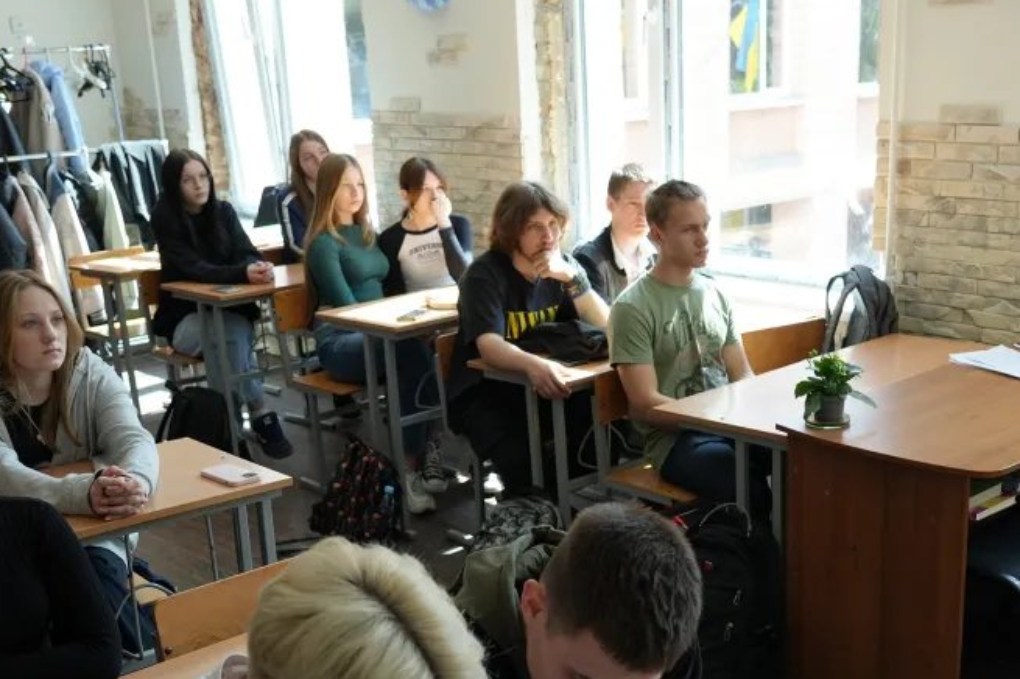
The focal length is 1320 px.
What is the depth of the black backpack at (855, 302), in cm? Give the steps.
Edge pixels: (855, 264), (854, 345)
Real size ≈ 27.7 cm
Apparent size = √((855 - 854)² + (345 - 264)²) = 81 px
Depth = focal length × real size / apparent size = 1320 × 27.7 / 81 = 451.4 cm
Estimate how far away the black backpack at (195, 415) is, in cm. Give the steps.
Edge pixels: (156, 433), (232, 433)
Real size ≈ 24.6 cm
Apparent size = 232 - 156 = 76 px
Depth = focal length × real size / apparent size = 1320 × 24.6 / 76 = 427.3 cm
